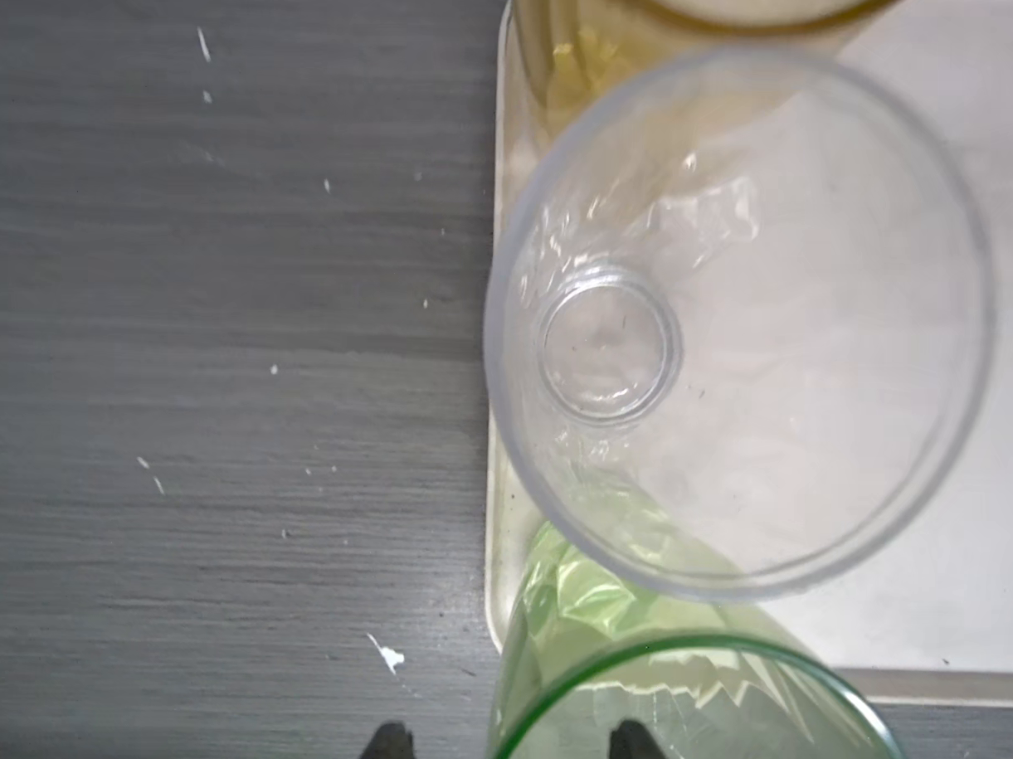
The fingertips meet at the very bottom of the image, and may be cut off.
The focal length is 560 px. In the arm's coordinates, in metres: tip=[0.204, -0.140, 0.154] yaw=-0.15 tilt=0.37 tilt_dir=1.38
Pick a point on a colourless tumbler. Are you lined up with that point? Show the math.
Colourless tumbler: at (737, 325)
Where the gripper would land: (495, 536)
Error right in the picture ≈ 0.098 m
Error up in the picture ≈ 0.083 m
Picture right, in the arm's axes = (cos(yaw), sin(yaw)) = (cos(-0.15), sin(-0.15)) = (0.989, -0.149)
Picture up, in the arm's axes = (-sin(yaw), cos(yaw)) = (0.149, 0.989)
Move = error right * picture right + error up * picture up = 0.098 * (0.989, -0.149) + 0.083 * (0.149, 0.989) = (0.109, 0.067) m
Target = tip + move = (0.204, -0.140) + (0.109, 0.067) = (0.313, -0.073) m
Distance to move = sqrt(0.109^2 + 0.067^2) = 0.128 m
Lined up (within 0.02 m)? 0.128 >= 0.02, so no
